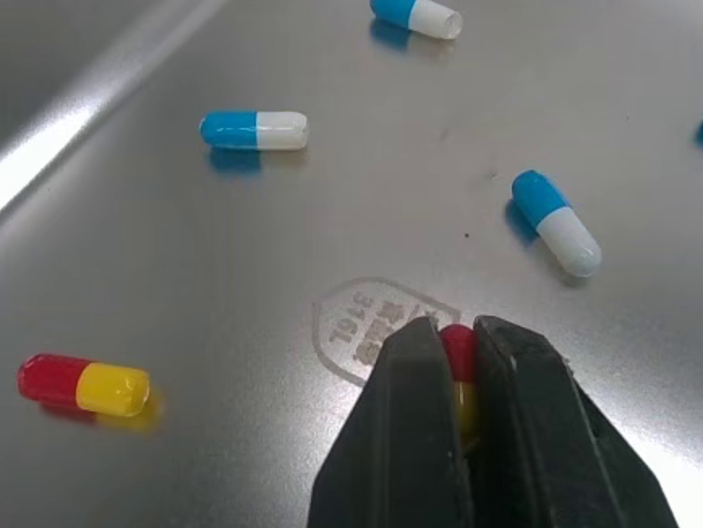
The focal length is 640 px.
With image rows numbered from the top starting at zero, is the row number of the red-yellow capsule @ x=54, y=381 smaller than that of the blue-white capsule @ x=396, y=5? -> No.
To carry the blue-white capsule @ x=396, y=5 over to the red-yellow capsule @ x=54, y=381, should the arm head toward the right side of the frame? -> No.
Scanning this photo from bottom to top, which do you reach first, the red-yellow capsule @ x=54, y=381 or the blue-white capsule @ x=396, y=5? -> The red-yellow capsule.
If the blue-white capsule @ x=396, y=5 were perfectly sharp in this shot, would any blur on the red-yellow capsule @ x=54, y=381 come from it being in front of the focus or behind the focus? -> In front of the focus.
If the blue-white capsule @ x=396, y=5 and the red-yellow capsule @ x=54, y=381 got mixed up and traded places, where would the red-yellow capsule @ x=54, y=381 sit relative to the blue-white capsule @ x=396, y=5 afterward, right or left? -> Right.
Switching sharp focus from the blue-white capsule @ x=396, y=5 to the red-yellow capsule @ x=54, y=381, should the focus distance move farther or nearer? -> Nearer.
